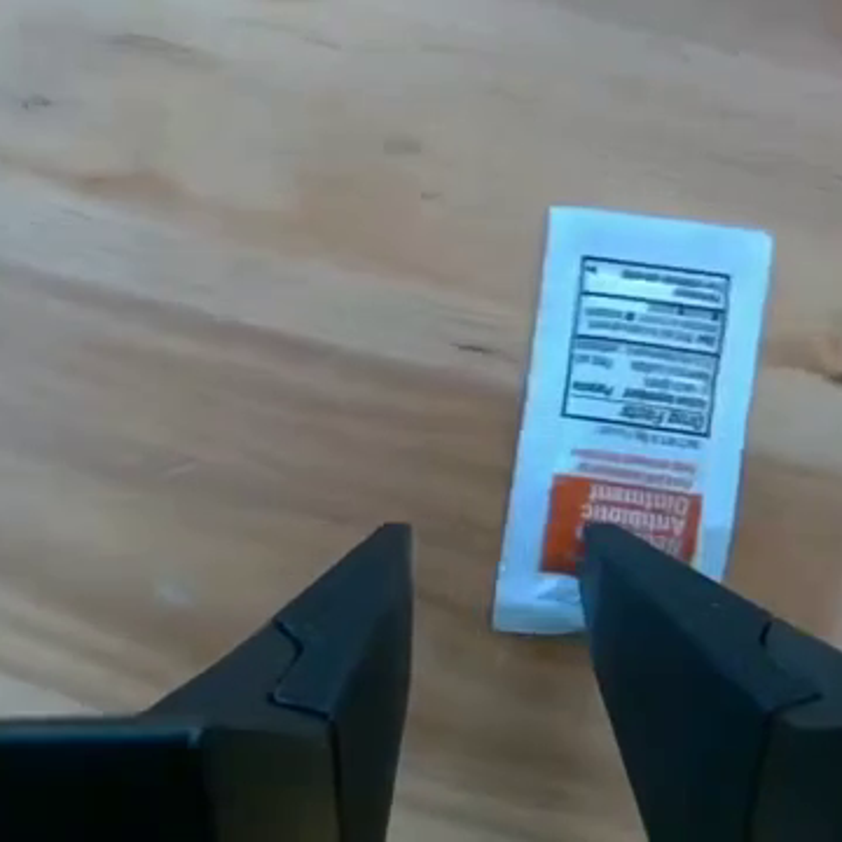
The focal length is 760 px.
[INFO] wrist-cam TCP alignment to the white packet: right 2 centimetres, then up 3 centimetres
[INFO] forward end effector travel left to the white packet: 3 centimetres
